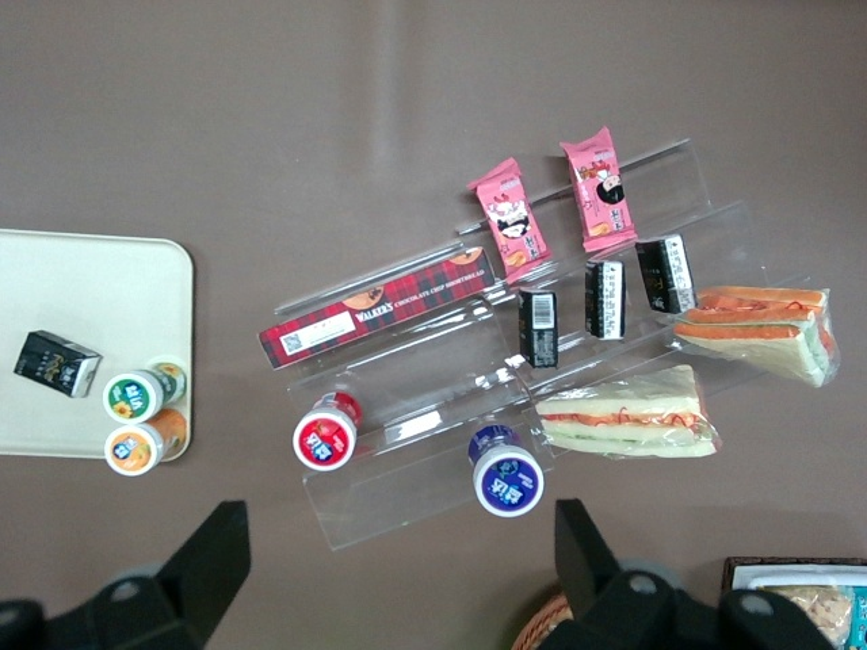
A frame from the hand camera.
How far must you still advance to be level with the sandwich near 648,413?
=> 255 millimeters
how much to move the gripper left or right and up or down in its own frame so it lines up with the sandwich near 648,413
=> right by 174 millimeters, down by 49 millimeters
